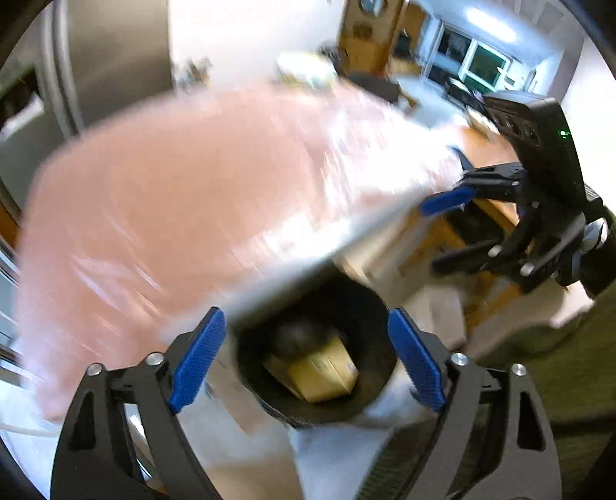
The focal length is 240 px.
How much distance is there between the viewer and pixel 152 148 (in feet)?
0.794

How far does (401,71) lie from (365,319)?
5.587m

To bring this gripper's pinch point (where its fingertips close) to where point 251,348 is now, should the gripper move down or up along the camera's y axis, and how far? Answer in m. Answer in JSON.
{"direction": "down", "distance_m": 0.116}

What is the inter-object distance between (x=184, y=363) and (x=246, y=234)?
136 millimetres

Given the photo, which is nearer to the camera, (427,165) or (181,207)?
(181,207)

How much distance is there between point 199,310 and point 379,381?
0.890ft

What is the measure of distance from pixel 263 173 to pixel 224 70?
74.22 inches

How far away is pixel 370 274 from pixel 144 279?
1118 millimetres

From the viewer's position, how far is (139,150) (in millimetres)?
238

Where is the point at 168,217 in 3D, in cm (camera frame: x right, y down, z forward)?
(-12.6, -3.2, 19.1)

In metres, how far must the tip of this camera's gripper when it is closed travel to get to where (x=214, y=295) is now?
0.073

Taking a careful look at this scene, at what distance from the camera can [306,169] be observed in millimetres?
250

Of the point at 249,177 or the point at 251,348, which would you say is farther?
the point at 251,348

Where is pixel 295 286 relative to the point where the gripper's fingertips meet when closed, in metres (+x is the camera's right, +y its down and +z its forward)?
(-0.007, -0.010, 0.041)

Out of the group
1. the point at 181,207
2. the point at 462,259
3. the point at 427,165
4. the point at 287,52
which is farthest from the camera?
the point at 287,52

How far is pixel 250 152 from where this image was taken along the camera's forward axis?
255 mm

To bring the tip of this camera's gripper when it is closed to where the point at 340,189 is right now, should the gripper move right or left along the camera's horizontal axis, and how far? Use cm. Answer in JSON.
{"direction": "right", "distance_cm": 3.7}

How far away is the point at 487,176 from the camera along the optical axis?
0.540ft

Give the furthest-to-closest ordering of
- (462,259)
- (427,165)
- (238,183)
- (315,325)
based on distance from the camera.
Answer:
1. (315,325)
2. (427,165)
3. (238,183)
4. (462,259)

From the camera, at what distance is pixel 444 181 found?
29.1cm

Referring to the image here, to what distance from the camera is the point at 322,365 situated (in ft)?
1.052

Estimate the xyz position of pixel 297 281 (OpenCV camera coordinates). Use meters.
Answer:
(-0.006, 0.021, 0.169)

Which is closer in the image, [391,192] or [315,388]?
[391,192]

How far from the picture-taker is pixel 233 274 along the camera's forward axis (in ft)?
0.571

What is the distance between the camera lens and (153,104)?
31.5cm

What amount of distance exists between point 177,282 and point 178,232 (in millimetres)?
49

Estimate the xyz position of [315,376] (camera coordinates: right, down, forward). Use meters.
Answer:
(0.016, 0.188, 0.322)
